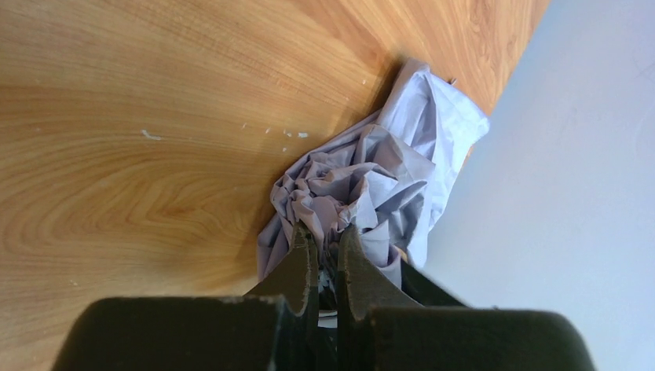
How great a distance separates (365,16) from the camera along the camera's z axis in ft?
0.55

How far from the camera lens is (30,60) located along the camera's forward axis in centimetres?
7.4

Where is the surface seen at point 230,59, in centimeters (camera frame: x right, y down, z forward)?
(-3.3, -4.3, 11.5)

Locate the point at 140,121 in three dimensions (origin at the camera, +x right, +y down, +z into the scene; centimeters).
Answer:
(-5.5, -1.9, 10.0)

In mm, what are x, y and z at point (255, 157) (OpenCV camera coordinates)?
(-31, -12, 149)

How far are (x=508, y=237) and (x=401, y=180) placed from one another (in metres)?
0.61

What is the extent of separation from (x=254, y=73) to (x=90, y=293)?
0.09 meters

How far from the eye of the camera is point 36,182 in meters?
0.09

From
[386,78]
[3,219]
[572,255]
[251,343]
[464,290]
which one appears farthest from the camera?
[464,290]

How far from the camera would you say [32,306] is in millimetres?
98

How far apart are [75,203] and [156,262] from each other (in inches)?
1.69

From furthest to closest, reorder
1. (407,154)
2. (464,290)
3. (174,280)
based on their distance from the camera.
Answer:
1. (464,290)
2. (407,154)
3. (174,280)

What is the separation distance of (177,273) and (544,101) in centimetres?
73.8

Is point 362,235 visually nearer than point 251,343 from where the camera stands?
No

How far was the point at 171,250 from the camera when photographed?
0.13m

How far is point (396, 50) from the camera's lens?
0.21m

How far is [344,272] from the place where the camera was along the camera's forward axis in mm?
90

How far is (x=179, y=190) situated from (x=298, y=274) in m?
0.06

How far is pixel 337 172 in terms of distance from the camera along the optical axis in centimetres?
16.5

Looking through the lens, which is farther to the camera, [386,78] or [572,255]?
[572,255]

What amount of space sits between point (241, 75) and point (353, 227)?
0.07m

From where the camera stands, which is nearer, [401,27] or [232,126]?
[232,126]

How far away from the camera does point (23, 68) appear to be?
0.241 feet
